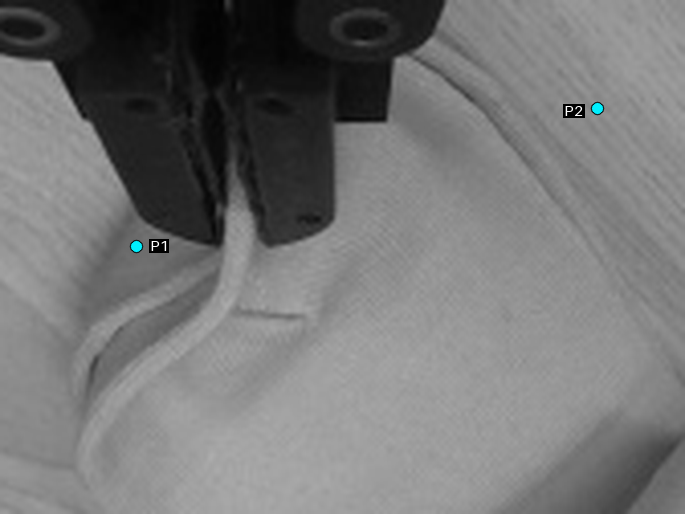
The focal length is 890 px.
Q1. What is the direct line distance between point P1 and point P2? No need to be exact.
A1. 0.07 metres

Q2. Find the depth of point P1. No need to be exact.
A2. 0.11 metres

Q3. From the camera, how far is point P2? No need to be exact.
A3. 0.13 metres

